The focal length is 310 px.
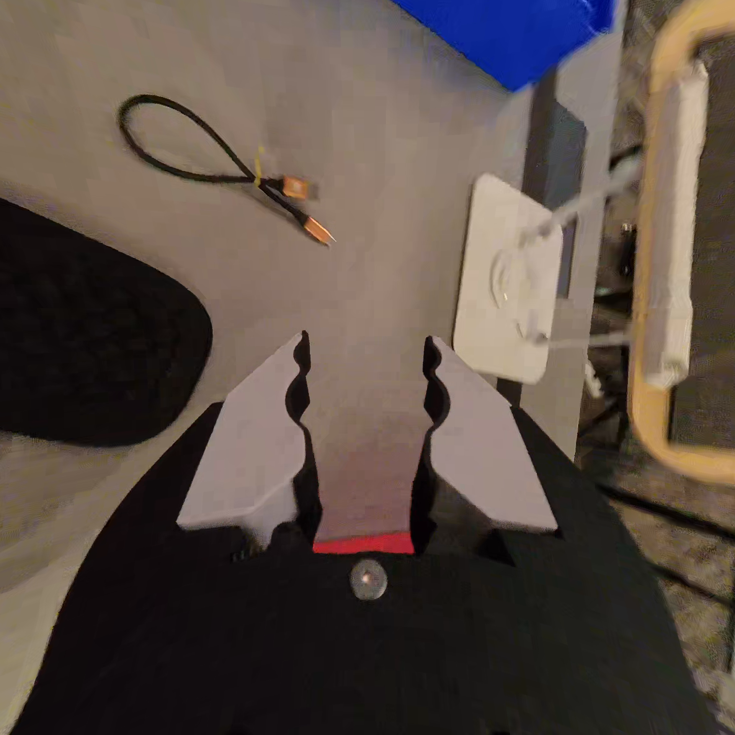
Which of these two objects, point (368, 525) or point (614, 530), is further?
point (368, 525)

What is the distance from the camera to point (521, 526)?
0.202ft

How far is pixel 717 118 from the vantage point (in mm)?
212

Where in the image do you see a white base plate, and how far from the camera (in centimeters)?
(509, 286), 37.7 centimeters

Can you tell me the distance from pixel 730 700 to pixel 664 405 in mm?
5142

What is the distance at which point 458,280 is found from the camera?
35.4cm

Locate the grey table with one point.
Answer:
(358,119)

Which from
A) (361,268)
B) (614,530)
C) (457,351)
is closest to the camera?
(614,530)

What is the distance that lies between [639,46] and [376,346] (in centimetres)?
290.6

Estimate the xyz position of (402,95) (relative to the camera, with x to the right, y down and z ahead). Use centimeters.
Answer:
(3.5, -27.8, 31.5)

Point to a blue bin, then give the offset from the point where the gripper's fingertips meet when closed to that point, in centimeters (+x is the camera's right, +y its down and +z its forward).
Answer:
(509, 31), offset (14.3, -32.4, 15.9)

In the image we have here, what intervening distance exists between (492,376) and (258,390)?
34.3 centimetres

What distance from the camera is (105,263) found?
20.3 cm

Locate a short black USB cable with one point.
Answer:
(222, 167)

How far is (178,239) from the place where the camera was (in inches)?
9.17

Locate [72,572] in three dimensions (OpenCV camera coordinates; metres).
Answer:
(-0.201, 0.140, 0.210)

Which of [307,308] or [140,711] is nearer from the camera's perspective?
[140,711]

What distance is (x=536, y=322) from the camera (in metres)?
0.41

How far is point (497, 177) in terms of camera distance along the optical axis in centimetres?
37.7

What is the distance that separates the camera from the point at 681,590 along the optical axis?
2420 mm

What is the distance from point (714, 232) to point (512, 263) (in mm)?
178
